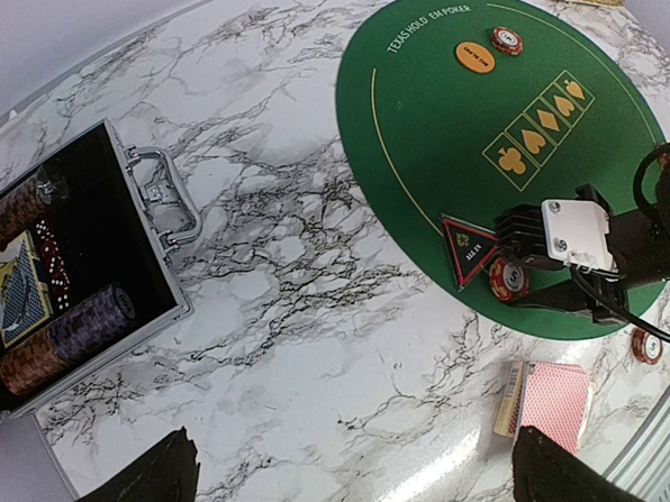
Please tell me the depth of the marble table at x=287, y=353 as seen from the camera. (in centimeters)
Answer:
29.1 cm
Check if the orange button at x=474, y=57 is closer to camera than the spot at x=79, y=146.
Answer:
nope
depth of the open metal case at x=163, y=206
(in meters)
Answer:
0.315 m
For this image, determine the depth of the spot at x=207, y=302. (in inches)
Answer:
11.7 in
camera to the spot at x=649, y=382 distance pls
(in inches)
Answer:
11.8 in
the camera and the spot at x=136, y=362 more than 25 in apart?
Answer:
nope
